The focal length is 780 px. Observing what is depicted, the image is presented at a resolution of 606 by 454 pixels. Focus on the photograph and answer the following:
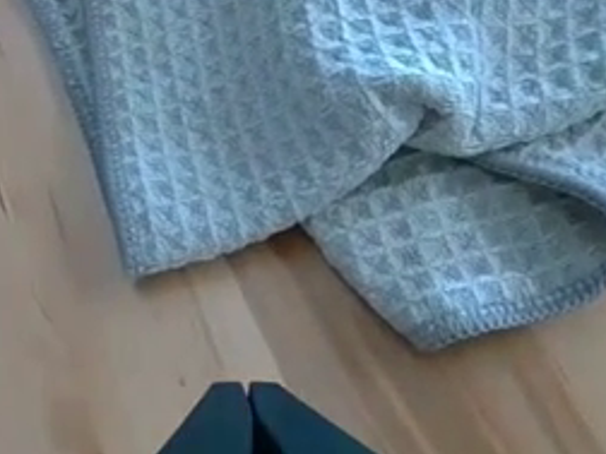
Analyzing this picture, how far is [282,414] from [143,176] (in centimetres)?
10.5

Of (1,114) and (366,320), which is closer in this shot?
(366,320)

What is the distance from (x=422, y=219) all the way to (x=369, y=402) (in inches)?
1.65

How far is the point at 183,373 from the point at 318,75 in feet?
0.241

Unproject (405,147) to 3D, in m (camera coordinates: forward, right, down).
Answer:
(0.186, 0.022, -0.018)

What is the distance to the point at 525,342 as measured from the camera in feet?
0.583

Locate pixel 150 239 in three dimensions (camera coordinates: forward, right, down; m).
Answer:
(0.178, -0.036, 0.003)

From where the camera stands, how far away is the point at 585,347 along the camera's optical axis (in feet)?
0.580

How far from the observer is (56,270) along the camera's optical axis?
18.8 centimetres

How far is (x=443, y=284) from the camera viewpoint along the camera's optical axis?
0.170m

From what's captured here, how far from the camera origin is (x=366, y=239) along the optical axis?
0.177m

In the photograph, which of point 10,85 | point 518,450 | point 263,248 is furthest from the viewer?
point 10,85

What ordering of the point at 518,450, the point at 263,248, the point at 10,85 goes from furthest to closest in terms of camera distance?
the point at 10,85 > the point at 263,248 > the point at 518,450

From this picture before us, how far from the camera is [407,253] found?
17.5 cm

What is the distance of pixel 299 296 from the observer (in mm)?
183

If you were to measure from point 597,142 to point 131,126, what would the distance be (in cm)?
10.6

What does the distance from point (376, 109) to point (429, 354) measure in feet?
0.180

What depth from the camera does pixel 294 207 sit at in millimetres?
177

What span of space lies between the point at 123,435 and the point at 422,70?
10.3 centimetres

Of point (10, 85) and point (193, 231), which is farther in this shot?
point (10, 85)

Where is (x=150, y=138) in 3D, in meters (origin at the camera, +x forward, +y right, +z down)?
(0.190, -0.038, -0.022)

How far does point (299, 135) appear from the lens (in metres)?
0.179
